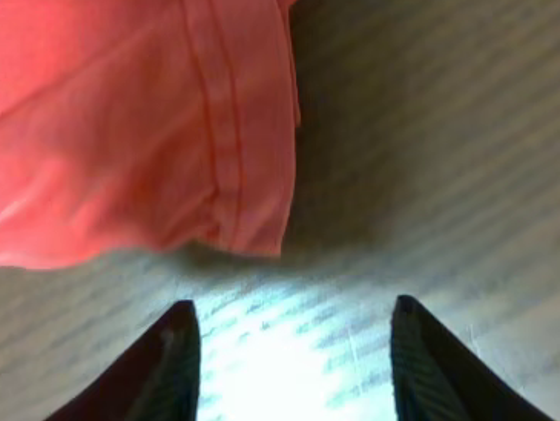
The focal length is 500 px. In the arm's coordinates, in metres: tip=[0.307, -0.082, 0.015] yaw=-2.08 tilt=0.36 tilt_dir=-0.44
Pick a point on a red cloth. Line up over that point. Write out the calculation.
Red cloth: at (52, 88)
Where the gripper would land: (294, 290)
Offset right in the picture ≈ -0.051 m
Offset up in the picture ≈ 0.048 m
Picture right, in the arm's axes = (cos(yaw), sin(yaw)) = (cos(-2.08), sin(-2.08)) = (-0.487, -0.873)
Picture up, in the arm's axes = (-sin(yaw), cos(yaw)) = (0.873, -0.487)
Move = offset right · picture right + offset up · picture up = -0.051 · (-0.487, -0.873) + 0.048 · (0.873, -0.487) = (0.067, 0.021) m
New position = tip + move = (0.307, -0.082) + (0.067, 0.021) = (0.374, -0.061) m
Length of the move = √(0.067² + 0.021²) = 0.070 m
Lined up before the move (within 0.02 m)? 0.070 ≥ 0.02, so no
